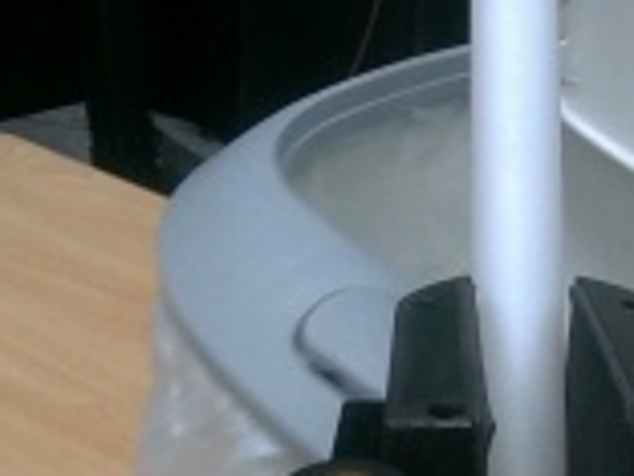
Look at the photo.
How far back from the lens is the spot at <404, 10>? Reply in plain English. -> The estimated depth of the spot at <404, 10> from the camera is 158.8 centimetres.
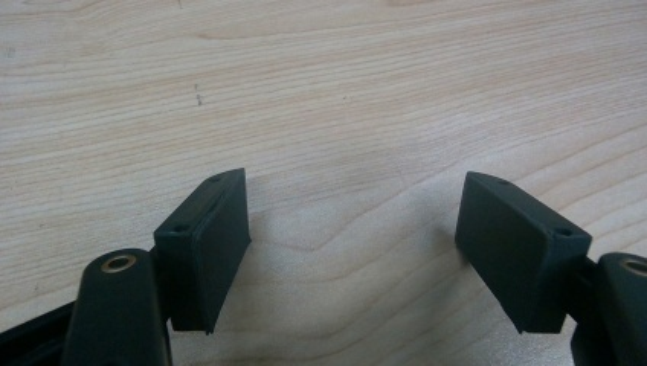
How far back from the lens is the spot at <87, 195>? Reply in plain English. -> The estimated depth of the spot at <87, 195> from the camera is 11.7 centimetres.
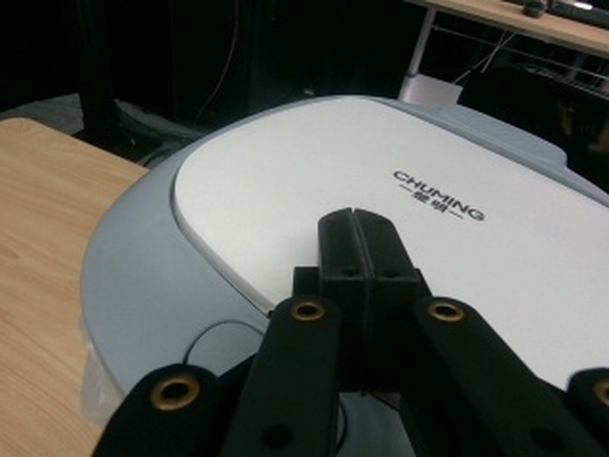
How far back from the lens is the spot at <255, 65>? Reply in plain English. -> The estimated depth of the spot at <255, 65> from the camera is 151.3 centimetres.
